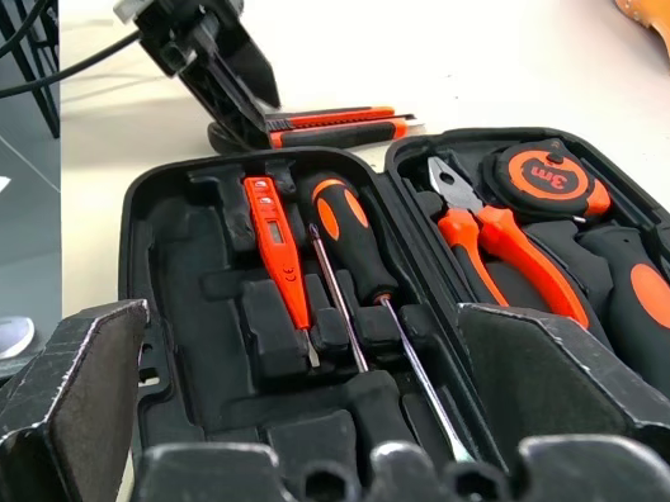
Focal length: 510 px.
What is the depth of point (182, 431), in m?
0.191
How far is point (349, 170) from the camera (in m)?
0.292
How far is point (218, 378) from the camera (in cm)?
22.4
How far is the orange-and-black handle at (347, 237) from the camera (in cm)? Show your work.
Physical size ≈ 2.4 cm
Endpoints: (327, 247), (370, 228)
Apparent size = √((370 - 327)² + (247 - 228)²) = 47 px
Distance = focal length · physical size / apparent size = 510 · 2.4 / 47 = 26.0 cm
